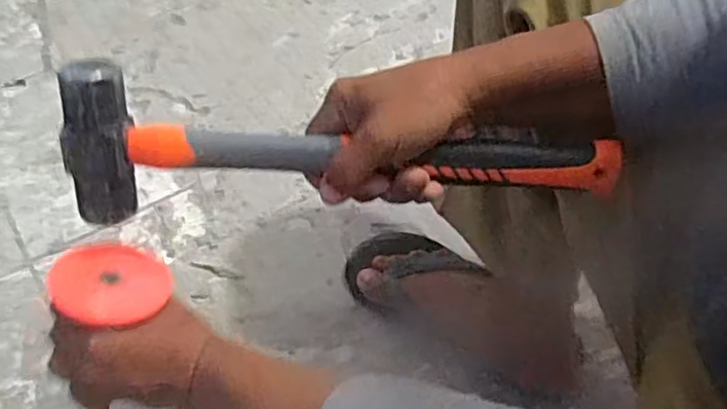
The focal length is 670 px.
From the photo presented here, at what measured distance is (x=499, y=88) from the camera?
0.411m

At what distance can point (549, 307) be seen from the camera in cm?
68.5

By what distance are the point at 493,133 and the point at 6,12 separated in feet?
2.878

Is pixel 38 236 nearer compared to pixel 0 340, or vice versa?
pixel 0 340

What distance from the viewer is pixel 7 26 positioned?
0.985 meters

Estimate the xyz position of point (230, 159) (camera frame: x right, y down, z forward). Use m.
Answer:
(-0.088, -0.030, 0.441)

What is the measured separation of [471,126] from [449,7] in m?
0.676

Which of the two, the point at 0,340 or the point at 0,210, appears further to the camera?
the point at 0,210

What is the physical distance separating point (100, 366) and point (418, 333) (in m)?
0.343

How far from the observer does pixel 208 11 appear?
1.017 m

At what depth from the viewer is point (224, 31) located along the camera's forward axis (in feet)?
3.233

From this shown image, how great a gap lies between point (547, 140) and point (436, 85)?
8.3cm

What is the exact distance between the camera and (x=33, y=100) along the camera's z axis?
0.888 meters

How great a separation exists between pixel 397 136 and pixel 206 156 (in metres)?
0.128

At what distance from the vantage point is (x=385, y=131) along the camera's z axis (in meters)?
0.407

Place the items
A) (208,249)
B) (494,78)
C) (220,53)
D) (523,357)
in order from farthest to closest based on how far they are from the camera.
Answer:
(220,53) > (208,249) > (523,357) > (494,78)

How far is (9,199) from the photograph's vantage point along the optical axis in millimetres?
792

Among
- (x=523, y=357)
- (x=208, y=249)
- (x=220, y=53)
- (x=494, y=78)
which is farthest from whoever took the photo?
(x=220, y=53)

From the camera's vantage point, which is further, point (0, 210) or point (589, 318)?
point (0, 210)

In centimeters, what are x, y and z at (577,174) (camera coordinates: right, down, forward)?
(13.9, -2.0, 43.3)

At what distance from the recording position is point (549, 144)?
433mm

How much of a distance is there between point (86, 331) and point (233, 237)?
1.097 ft

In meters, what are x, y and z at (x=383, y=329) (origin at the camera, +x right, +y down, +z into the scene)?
(0.021, 0.131, 0.699)
